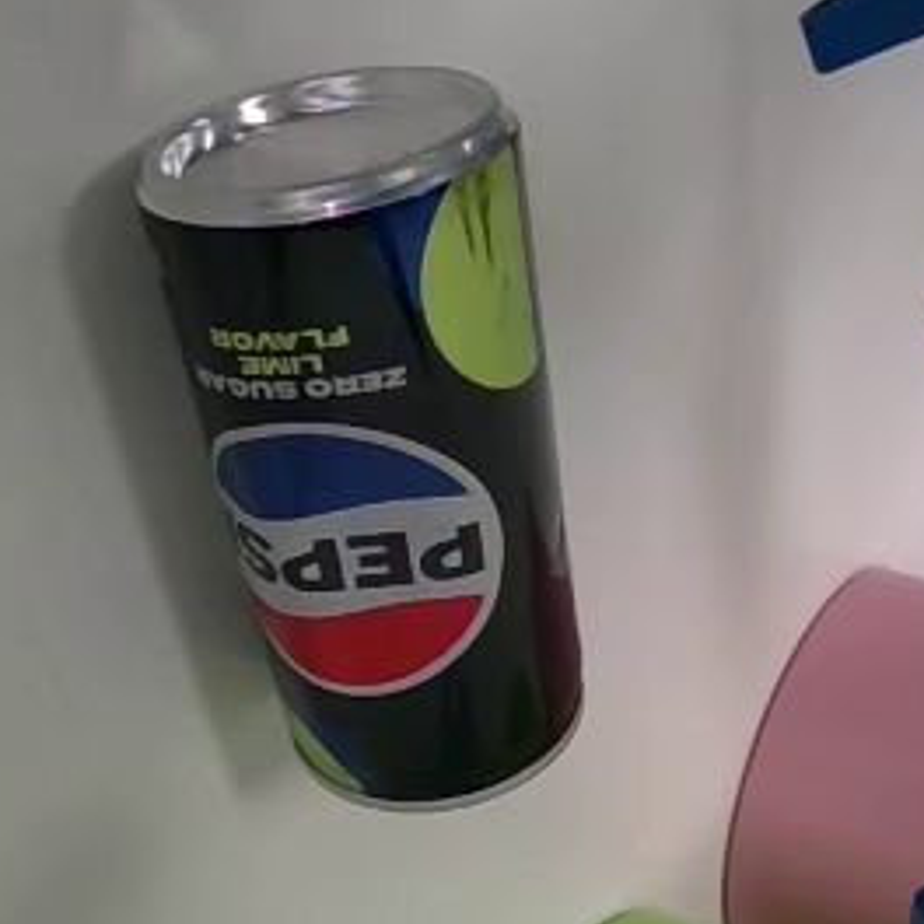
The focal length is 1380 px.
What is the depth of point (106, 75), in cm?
18.8
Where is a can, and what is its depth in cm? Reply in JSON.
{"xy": [355, 313], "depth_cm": 17.2}
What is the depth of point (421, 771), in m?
0.217
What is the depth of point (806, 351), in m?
0.395
